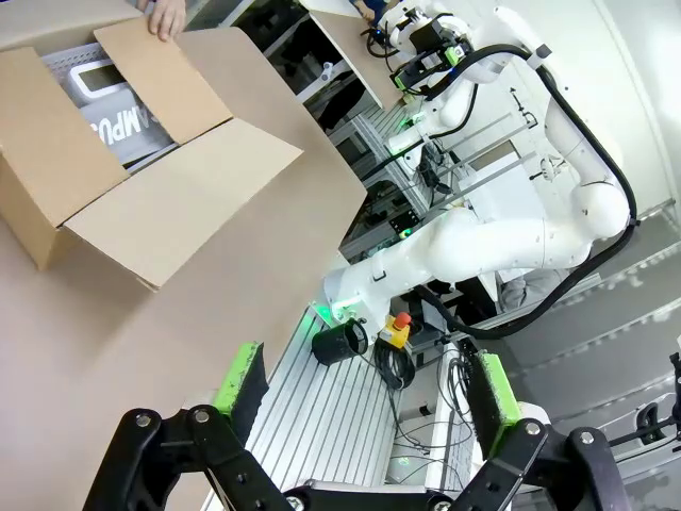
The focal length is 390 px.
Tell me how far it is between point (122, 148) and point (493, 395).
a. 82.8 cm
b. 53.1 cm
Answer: b
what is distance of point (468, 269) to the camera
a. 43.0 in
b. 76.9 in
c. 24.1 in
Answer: c
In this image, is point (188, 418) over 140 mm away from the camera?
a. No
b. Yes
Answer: a
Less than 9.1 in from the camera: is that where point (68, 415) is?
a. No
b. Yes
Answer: a
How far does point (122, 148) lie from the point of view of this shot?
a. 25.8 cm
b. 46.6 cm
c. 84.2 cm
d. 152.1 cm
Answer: b
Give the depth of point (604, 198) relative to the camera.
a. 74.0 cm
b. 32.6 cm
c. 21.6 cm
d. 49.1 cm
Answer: d
